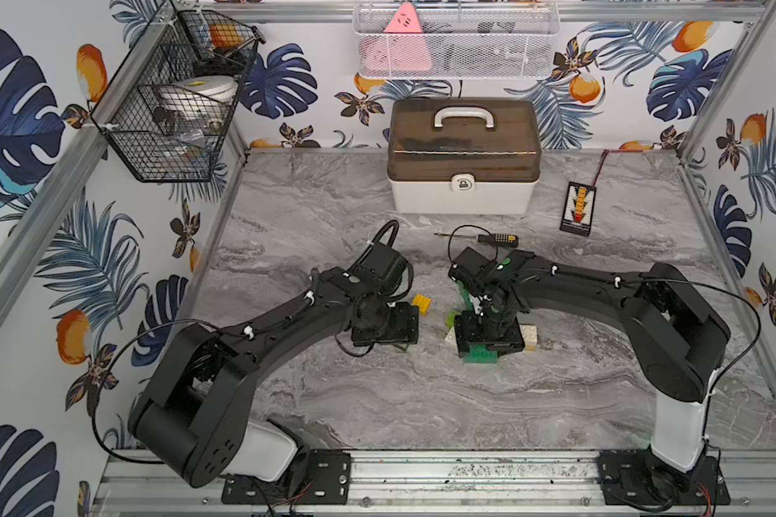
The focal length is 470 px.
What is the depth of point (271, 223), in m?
1.092
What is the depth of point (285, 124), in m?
1.219
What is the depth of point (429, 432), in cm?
81.2
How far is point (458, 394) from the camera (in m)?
0.848
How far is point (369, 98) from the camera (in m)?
1.149
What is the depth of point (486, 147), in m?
1.005
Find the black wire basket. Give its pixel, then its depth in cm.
(169, 105), 82.0 cm
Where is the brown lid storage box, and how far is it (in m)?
(448, 156), 0.953 m
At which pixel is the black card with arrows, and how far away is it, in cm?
(577, 216), 107.6 cm
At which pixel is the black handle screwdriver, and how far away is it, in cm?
(505, 240), 102.5 cm
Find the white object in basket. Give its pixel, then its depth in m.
(197, 92), 0.810 m
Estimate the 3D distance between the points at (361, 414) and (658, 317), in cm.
56.0
